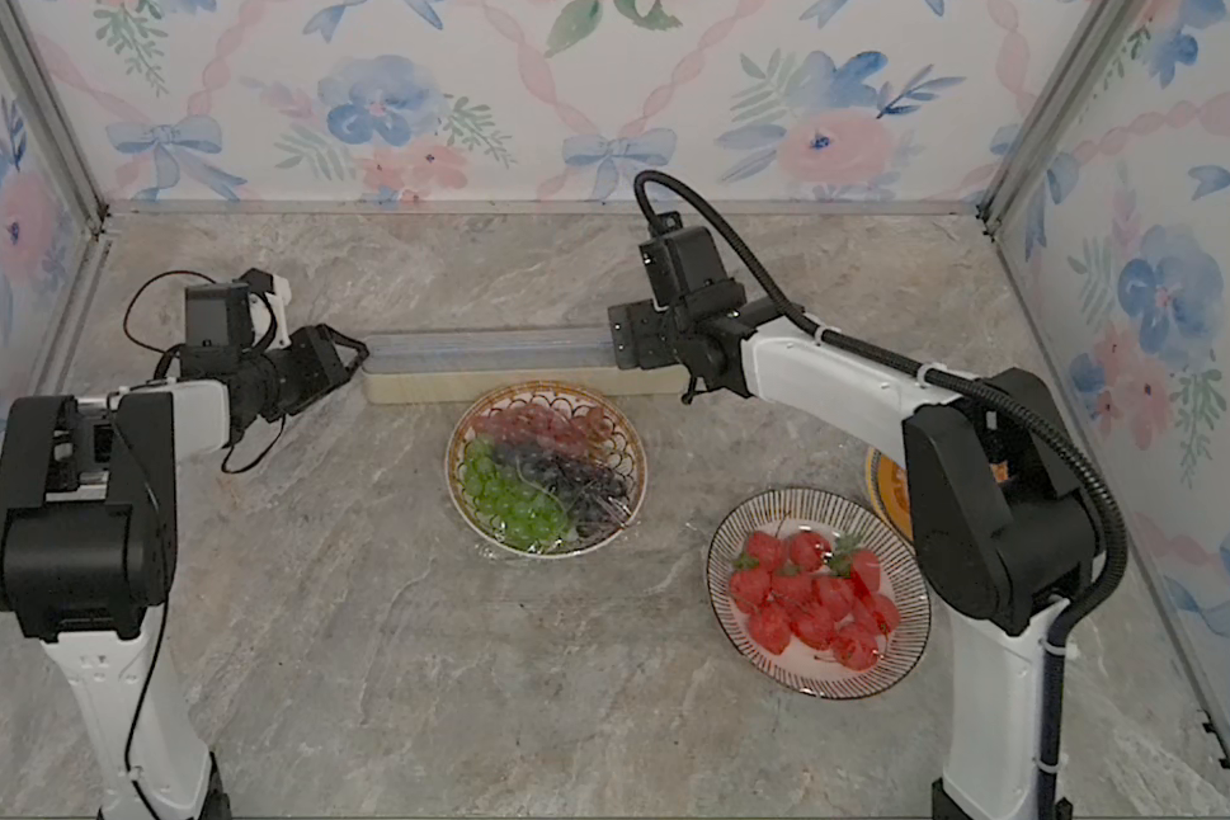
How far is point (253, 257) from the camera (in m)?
1.183
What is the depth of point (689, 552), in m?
0.941
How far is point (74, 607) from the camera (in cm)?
53.7
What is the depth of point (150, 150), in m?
1.199
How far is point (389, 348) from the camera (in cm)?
101.8
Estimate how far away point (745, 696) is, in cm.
85.4
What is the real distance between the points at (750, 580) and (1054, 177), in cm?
68.2
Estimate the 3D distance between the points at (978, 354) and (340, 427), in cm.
73.0
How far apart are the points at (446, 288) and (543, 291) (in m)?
0.119
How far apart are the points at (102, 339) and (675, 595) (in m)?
0.706
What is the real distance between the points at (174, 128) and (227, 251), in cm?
16.5
